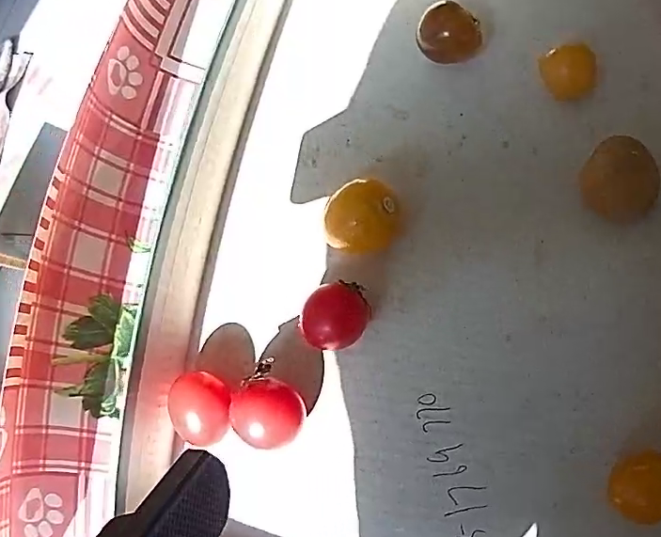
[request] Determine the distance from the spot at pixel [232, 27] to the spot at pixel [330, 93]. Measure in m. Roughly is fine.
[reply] 0.04
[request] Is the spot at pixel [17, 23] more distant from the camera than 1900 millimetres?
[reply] No.
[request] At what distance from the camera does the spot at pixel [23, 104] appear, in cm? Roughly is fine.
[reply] 102
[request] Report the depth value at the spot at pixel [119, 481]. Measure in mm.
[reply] 157
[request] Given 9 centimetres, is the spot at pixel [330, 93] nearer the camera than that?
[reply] No.
